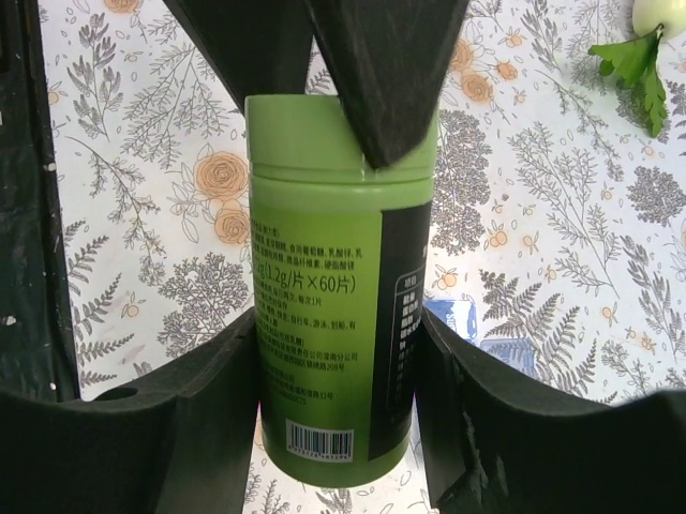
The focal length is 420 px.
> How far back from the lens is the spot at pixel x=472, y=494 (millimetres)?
The spot at pixel x=472, y=494 sits about 80 millimetres away.
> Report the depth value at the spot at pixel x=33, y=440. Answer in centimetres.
4.2 centimetres, roughly.
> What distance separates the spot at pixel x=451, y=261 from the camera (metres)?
The spot at pixel x=451, y=261 sits about 0.333 metres away.
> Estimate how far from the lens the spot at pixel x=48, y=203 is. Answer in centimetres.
I'd estimate 29.5 centimetres.
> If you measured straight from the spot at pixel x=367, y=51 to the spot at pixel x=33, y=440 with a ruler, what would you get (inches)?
About 2.8 inches, straight-line.
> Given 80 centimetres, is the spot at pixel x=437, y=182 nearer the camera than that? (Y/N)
Y
